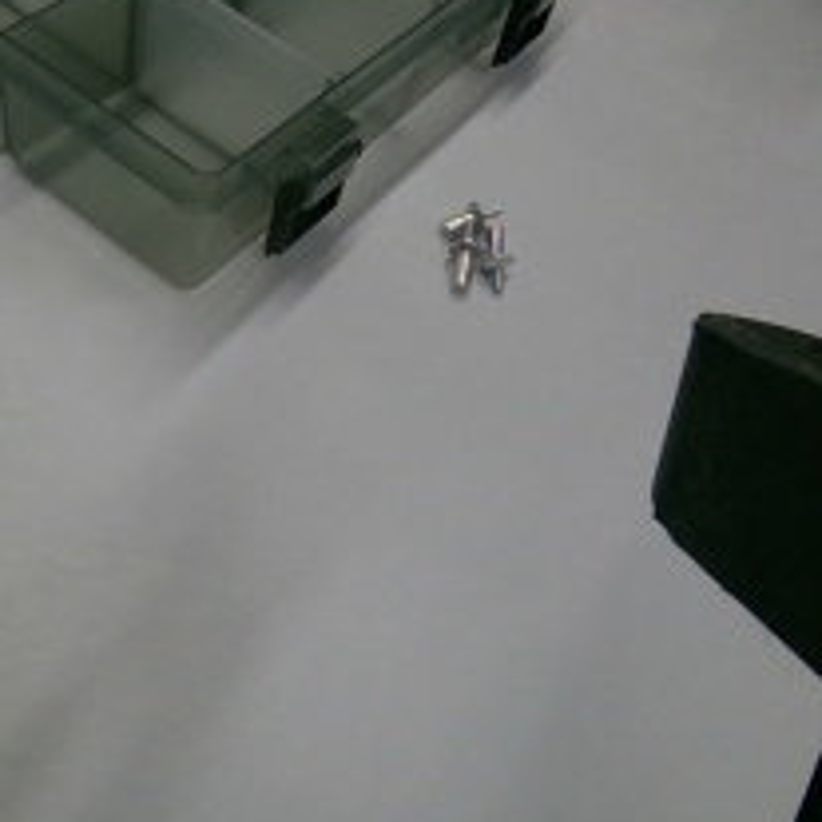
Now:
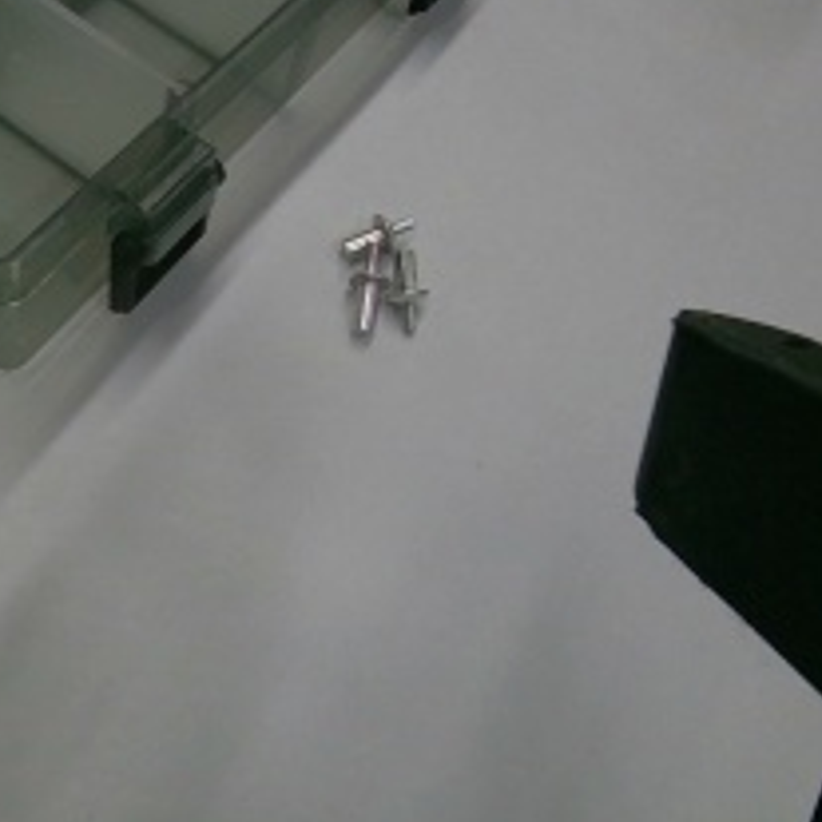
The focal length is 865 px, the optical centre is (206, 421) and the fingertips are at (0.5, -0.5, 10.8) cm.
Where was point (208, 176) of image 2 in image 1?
[351, 148]
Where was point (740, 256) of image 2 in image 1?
[770, 261]
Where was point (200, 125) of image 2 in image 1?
[348, 108]
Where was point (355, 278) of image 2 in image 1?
[455, 248]
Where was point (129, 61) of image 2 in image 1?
[297, 59]
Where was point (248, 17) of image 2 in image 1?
[378, 42]
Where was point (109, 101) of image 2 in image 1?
[269, 96]
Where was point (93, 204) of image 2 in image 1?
[267, 156]
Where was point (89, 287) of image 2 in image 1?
[247, 238]
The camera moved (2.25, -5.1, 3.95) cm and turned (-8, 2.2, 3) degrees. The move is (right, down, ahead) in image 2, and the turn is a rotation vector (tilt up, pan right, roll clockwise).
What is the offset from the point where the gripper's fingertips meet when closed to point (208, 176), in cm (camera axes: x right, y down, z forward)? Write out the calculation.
In image 1: (351, 148)
Lens distortion: small
Without the rotation = (351, 148) rotated by (8, -2.2, -3) degrees = (306, 3)
Parallax in y = 3 - 176 = -173 px
Pixels from centre = 3 - 421 = -418 px
Depth = (focal length * move down - pixels from centre * move ahead) / parallax = (865 * (-5.1) - (-418) * 3.95) / (-173) = (-4411.5 - (-1651.1)) / (-173) = -2760.4 / (-173) = 16.0 cm
Right of the camera = (x - centre x) * depth / focal length = (208 - 206) * 16.0 / 865 = 0.0 cm
Down from the camera = (y - centre y) * depth / focal length = (176 - 421) * 16.0 / 865 = -4.5 cm
From the fingertips = (right, down, depth) - fingertips = (0.0, -4.5, 16.0) - (0.5, -0.5, 10.8) = (-0.5, -4.0, 5.2) cm
Between the fingers? no
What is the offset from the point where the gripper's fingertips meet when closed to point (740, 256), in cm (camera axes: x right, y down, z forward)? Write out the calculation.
In image 1: (770, 261)
Lens distortion: small
Without the rotation = (770, 261) rotated by (8, -2.2, -3) degrees = (732, 108)
Parallax in y = 108 - 256 = -148 px
Pixels from centre = 108 - 421 = -313 px
Depth = (focal length * move down - pixels from centre * move ahead) / parallax = (865 * (-5.1) - (-313) * 3.95) / (-148) = (-4411.5 - (-1236.35)) / (-148) = -3175.15 / (-148) = 21.5 cm
Right of the camera = (x - centre x) * depth / focal length = (740 - 206) * 21.5 / 865 = 13.3 cm
Down from the camera = (y - centre y) * depth / focal length = (256 - 421) * 21.5 / 865 = -4.1 cm
From the fingertips = (right, down, depth) - fingertips = (13.3, -4.1, 21.5) - (0.5, -0.5, 10.8) = (12.8, -3.6, 10.7) cm
Between the fingers? no
